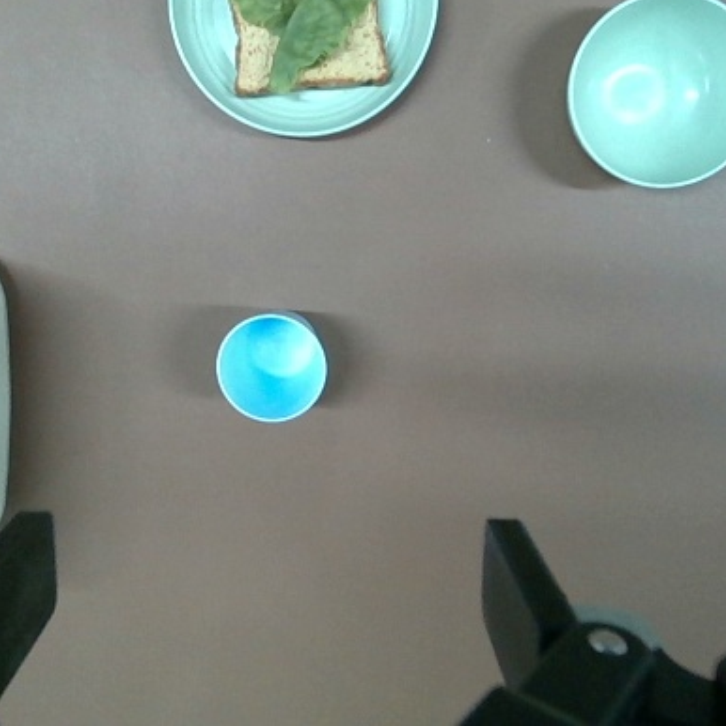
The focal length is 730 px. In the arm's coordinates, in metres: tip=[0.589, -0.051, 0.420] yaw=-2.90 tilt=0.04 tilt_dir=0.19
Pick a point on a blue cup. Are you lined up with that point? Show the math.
Blue cup: pixel (269, 367)
Where the gripper would land: (327, 314)
Error right in the picture ~ -0.048 m
Error up in the picture ~ -0.043 m
Picture right, in the arm's axes = (cos(yaw), sin(yaw)) = (cos(-2.90), sin(-2.90)) = (-0.971, -0.239)
Picture up, in the arm's axes = (-sin(yaw), cos(yaw)) = (0.239, -0.971)
Move = error right * picture right + error up * picture up = -0.048 * (-0.971, -0.239) + (-0.043) * (0.239, -0.971) = (0.036, 0.053) m
Goal = tip + move = (0.589, -0.051) + (0.036, 0.053) = (0.625, 0.002) m
Distance to move = sqrt(0.036**2 + 0.053**2) = 0.064 m
Lined up (within 0.02 m)? 0.064 >= 0.02, so no
